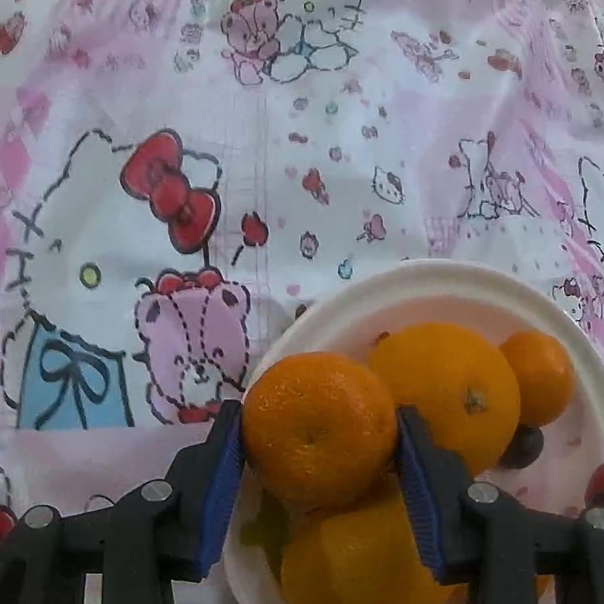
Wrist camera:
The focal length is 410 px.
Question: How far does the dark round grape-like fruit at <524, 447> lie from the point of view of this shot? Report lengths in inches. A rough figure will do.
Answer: The depth is 7 in.

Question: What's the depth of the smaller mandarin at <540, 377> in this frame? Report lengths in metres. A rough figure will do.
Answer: The camera is 0.15 m from the smaller mandarin at <540, 377>.

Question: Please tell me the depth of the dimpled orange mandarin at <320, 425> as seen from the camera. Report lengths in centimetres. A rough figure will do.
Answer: The camera is 10 cm from the dimpled orange mandarin at <320, 425>.

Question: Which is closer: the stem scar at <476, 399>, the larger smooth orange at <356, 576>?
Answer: The larger smooth orange, by the look of it.

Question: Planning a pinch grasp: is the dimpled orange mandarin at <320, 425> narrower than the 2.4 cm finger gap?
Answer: no

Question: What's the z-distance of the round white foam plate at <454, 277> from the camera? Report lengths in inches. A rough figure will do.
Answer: Its depth is about 7 in.

